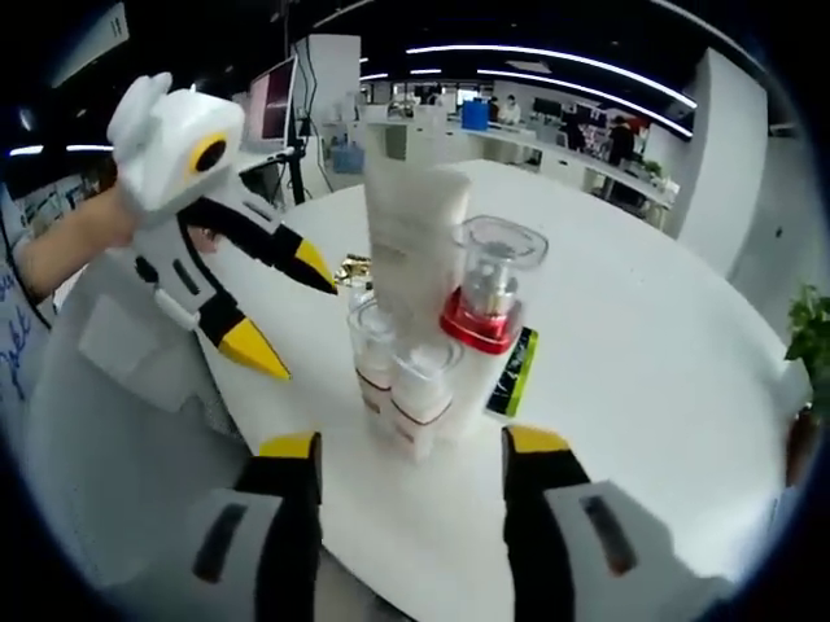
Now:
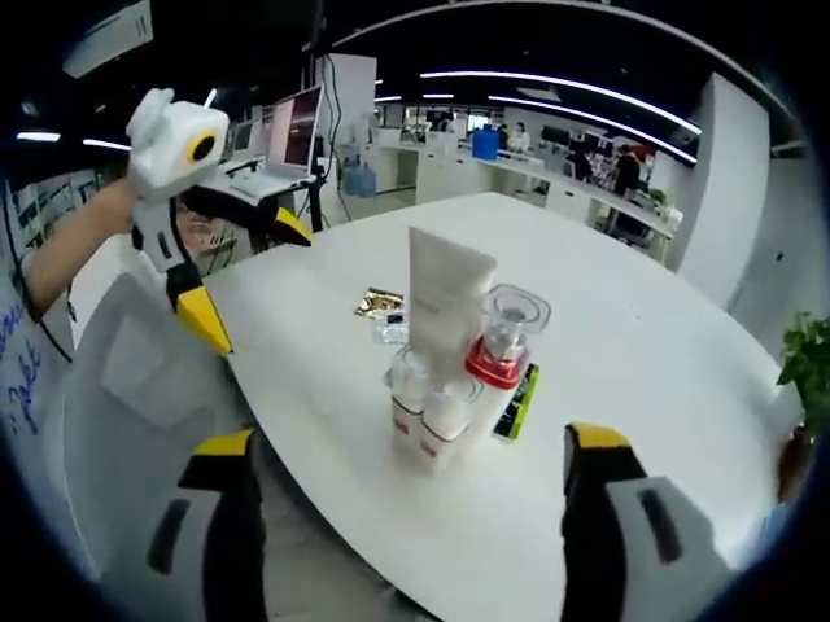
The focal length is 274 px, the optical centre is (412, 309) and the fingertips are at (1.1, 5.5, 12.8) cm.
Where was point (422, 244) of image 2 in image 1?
[378, 173]
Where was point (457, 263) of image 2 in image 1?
[421, 190]
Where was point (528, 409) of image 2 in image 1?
[526, 381]
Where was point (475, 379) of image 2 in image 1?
[453, 340]
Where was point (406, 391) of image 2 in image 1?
[369, 362]
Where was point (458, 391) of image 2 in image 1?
[430, 358]
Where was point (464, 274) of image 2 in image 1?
[431, 202]
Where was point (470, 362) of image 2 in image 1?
[446, 319]
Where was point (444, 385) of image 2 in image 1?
[410, 350]
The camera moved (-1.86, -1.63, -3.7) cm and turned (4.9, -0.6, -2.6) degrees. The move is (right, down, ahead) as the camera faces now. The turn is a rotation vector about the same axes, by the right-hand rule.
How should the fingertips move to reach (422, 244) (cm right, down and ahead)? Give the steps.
Same point in image 1: (378, 173)
Lens distortion: too large to triangulate
Depth ≈ 16.2 cm
Right of the camera ≈ 0.6 cm
Down from the camera ≈ -4.0 cm
From the fingertips = (right, down, depth) - fingertips = (0.6, -4.0, 16.2) - (1.1, 5.5, 12.8) = (-0.5, -9.5, 3.4) cm
Between the fingers? no
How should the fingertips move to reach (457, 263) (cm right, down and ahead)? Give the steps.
Same point in image 1: (421, 190)
Lens distortion: too large to triangulate
Depth ≈ 15.2 cm
Right of the camera = (x - centre x) × depth / focal length = (457 - 412) × 15.2 / 274 = 2.5 cm
Down from the camera = (y - centre y) × depth / focal length = (263 - 309) × 15.2 / 274 = -2.6 cm
From the fingertips = (right, down, depth) - fingertips = (2.5, -2.6, 15.2) - (1.1, 5.5, 12.8) = (1.4, -8.1, 2.4) cm
Between the fingers? no
